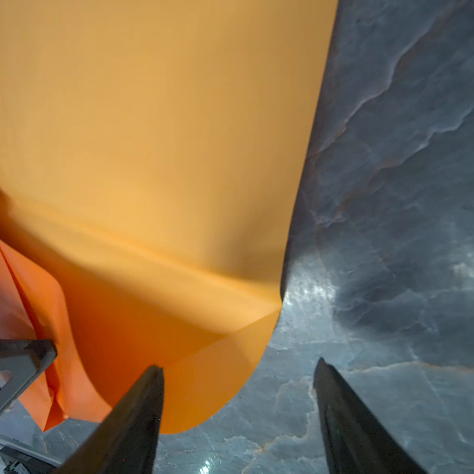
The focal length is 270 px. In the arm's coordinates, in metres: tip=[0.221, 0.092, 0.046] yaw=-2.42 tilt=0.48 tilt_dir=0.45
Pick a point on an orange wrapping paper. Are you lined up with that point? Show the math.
Orange wrapping paper: at (126, 119)
Where the gripper would land: (270, 319)
Error right in the image ≈ -0.064 m
Error up in the image ≈ 0.083 m
Image right, in the arm's axes = (cos(yaw), sin(yaw)) = (cos(-2.42), sin(-2.42)) = (-0.751, -0.661)
Image up, in the arm's axes = (-sin(yaw), cos(yaw)) = (0.661, -0.751)
Move = error right · image right + error up · image up = -0.064 · (-0.751, -0.661) + 0.083 · (0.661, -0.751) = (0.103, -0.020) m
Goal = tip + move = (0.221, 0.092) + (0.103, -0.020) = (0.324, 0.072) m
Length of the move = √(0.103² + (-0.020)²) = 0.105 m
Lined up (within 0.02 m)? 0.105 ≥ 0.02, so no
